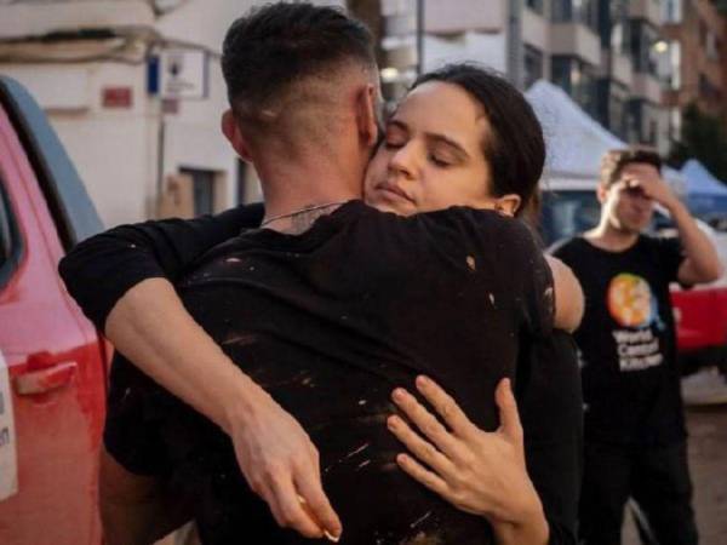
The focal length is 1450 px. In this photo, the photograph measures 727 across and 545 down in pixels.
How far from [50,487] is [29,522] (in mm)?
108

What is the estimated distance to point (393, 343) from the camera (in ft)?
5.76

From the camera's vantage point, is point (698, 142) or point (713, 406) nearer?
point (713, 406)

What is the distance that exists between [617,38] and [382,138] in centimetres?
4297

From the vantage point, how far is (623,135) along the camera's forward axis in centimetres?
4550

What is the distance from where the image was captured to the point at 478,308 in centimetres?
179

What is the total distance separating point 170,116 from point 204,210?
2383 millimetres

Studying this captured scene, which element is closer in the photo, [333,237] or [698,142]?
[333,237]

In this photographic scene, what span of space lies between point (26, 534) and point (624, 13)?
44.3m

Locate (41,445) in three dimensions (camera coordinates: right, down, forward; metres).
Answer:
(-0.63, 0.34, 2.84)

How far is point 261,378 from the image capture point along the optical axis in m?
1.76

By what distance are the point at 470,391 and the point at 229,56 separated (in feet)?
1.82

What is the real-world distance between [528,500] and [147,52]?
16.4 m

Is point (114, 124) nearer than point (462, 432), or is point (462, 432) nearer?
point (462, 432)

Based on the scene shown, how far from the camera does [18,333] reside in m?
2.95

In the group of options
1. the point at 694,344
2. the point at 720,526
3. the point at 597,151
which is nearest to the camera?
the point at 720,526

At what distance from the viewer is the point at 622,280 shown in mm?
4961

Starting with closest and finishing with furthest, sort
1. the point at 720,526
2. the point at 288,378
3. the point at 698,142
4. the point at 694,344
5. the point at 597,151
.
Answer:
1. the point at 288,378
2. the point at 720,526
3. the point at 694,344
4. the point at 597,151
5. the point at 698,142

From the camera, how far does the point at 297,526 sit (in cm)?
163

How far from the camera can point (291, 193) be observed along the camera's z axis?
1.89 meters

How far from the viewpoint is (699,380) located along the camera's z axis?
12.2 metres

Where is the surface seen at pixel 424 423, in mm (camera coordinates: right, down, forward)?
(74, 183, 1760)

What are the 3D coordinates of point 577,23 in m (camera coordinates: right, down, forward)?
(5.32, -6.19, 36.12)
